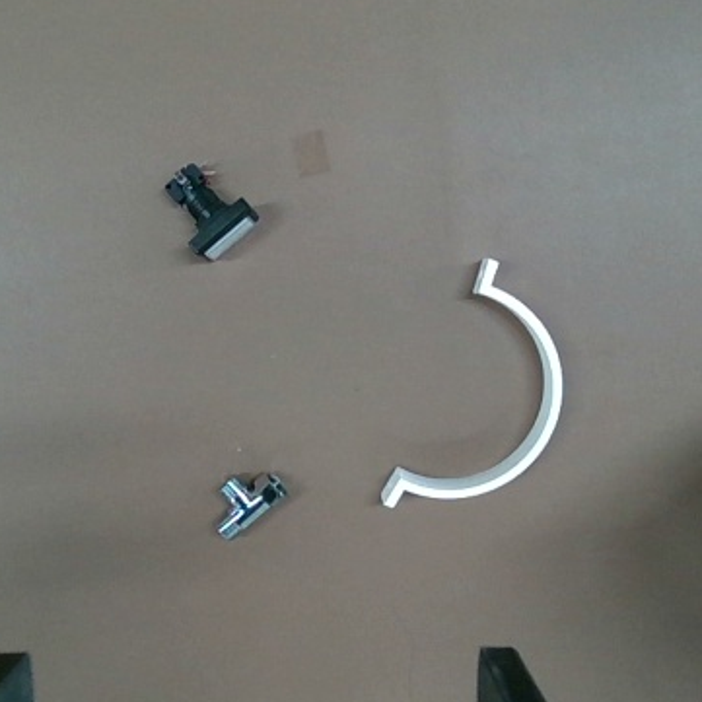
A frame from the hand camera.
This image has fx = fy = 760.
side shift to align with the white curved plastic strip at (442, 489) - Right: 4.3 inches
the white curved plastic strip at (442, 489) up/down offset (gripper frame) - Down: 2.0 inches
